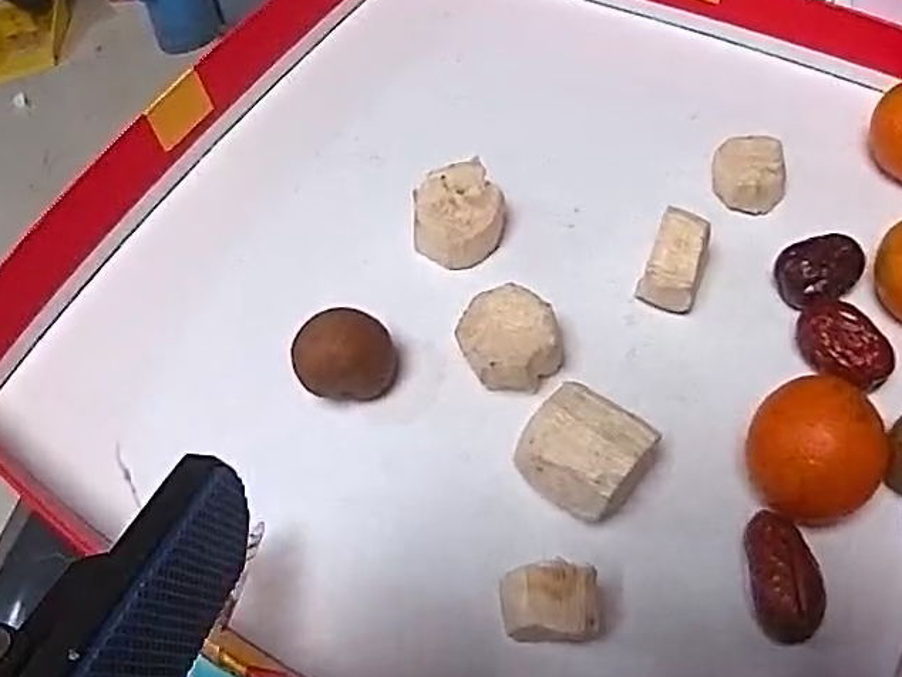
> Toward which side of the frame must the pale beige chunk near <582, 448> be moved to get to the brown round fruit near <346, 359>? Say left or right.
Left
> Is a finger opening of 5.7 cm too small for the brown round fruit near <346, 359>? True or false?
False
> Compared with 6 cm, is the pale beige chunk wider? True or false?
False
